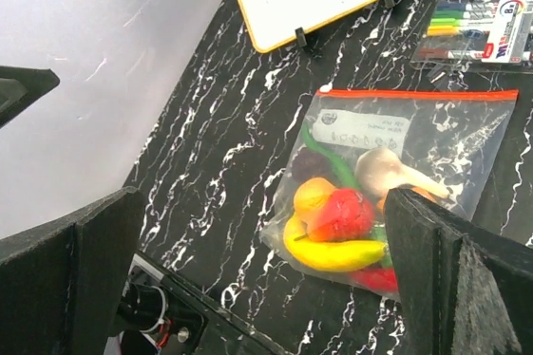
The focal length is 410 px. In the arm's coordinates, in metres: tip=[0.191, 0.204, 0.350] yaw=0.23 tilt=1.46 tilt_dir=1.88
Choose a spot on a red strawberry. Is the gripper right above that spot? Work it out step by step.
Red strawberry: pixel (342, 222)
Spot straight below the gripper: (474, 318)
Error right in the image ≈ -0.096 m
Error up in the image ≈ 0.098 m
Image right, in the arm's axes = (cos(yaw), sin(yaw)) = (cos(0.23), sin(0.23)) = (0.974, 0.228)
Image up, in the arm's axes = (-sin(yaw), cos(yaw)) = (-0.228, 0.974)
Move = error right * image right + error up * image up = -0.096 * (0.974, 0.228) + 0.098 * (-0.228, 0.974) = (-0.116, 0.074) m
New position = tip + move = (0.191, 0.204) + (-0.116, 0.074) = (0.075, 0.278) m
Distance to move = sqrt((-0.116)^2 + 0.074^2) = 0.138 m
Lined up (within 0.02 m)? 0.138 >= 0.02, so no
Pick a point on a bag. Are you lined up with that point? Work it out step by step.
Bag: pixel (384, 140)
Spot straight below the gripper: (474, 318)
Error right in the image ≈ -0.056 m
Error up in the image ≈ 0.221 m
Image right, in the arm's axes = (cos(yaw), sin(yaw)) = (cos(0.23), sin(0.23)) = (0.974, 0.228)
Image up, in the arm's axes = (-sin(yaw), cos(yaw)) = (-0.228, 0.974)
Move = error right * image right + error up * image up = -0.056 * (0.974, 0.228) + 0.221 * (-0.228, 0.974) = (-0.105, 0.202) m
New position = tip + move = (0.191, 0.204) + (-0.105, 0.202) = (0.086, 0.406) m
Distance to move = sqrt((-0.105)^2 + 0.202^2) = 0.228 m
Lined up (within 0.02 m)? 0.228 >= 0.02, so no
